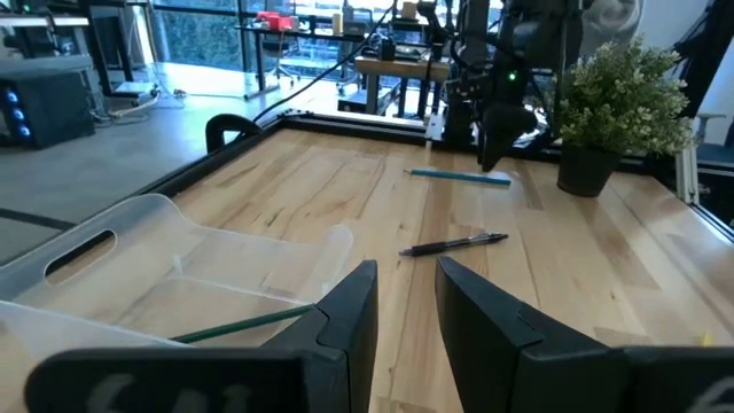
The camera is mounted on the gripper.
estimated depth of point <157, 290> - 0.33m
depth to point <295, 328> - 0.07m
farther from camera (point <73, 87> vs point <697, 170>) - Point <73, 87>
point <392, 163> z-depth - 0.65m
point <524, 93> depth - 0.49m
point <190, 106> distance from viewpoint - 4.03m
